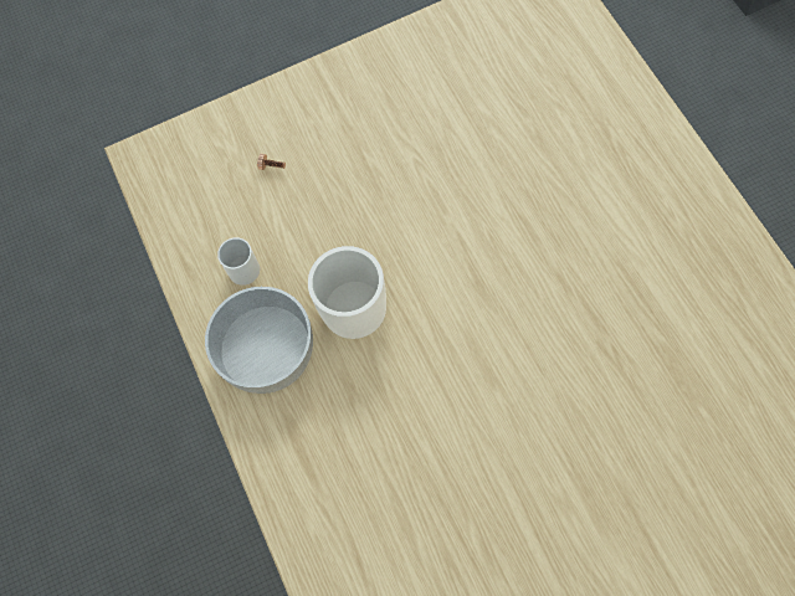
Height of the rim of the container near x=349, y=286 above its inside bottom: 7.8 centimetres
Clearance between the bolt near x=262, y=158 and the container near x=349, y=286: 16.0 centimetres
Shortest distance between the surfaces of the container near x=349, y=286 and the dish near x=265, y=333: 1.2 centimetres
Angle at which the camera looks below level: 68°
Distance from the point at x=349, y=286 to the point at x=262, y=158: 19.3 centimetres
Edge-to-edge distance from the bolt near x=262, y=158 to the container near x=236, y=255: 11.0 centimetres
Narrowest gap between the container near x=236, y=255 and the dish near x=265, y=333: 2.7 centimetres
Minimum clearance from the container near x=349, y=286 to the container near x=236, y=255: 8.0 centimetres
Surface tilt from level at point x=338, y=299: 0°
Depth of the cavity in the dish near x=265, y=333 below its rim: 4.0 centimetres
